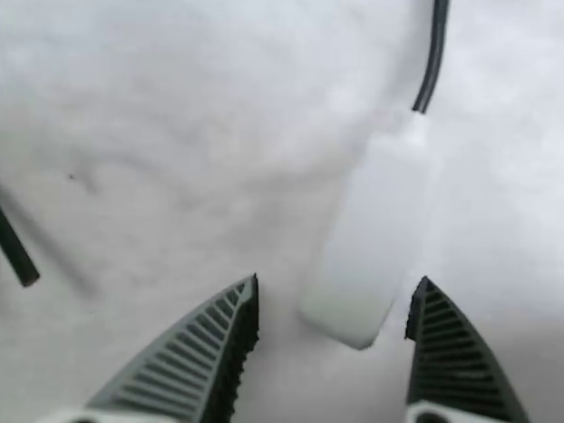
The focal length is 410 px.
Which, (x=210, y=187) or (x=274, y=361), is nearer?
(x=210, y=187)

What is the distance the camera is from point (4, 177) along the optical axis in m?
0.131

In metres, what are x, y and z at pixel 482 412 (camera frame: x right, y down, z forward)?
(0.038, 0.038, 0.079)

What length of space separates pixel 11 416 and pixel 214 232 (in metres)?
0.118

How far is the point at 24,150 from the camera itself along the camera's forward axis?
0.423ft

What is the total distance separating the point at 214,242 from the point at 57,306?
6.2cm

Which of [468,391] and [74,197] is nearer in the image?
[468,391]

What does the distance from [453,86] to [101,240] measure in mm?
123

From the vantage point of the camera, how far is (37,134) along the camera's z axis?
0.128 m

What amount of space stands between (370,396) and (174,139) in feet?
0.397

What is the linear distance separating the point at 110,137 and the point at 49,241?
42mm

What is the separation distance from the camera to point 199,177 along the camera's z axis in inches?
5.31

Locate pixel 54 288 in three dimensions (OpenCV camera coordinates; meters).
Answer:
(-0.080, 0.027, 0.144)

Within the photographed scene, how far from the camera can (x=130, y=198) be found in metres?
0.135

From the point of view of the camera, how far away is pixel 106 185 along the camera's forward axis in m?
0.134

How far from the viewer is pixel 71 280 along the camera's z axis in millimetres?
143

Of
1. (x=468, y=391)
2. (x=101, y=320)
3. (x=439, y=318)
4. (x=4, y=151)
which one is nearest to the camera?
(x=468, y=391)

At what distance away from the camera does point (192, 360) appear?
0.094 m

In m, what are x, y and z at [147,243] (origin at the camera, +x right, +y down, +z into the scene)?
(-0.046, 0.011, 0.139)

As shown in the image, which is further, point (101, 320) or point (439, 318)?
point (101, 320)

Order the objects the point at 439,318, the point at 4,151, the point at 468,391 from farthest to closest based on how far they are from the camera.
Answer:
the point at 4,151
the point at 439,318
the point at 468,391

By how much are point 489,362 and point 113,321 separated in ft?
0.397

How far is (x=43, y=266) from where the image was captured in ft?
0.463
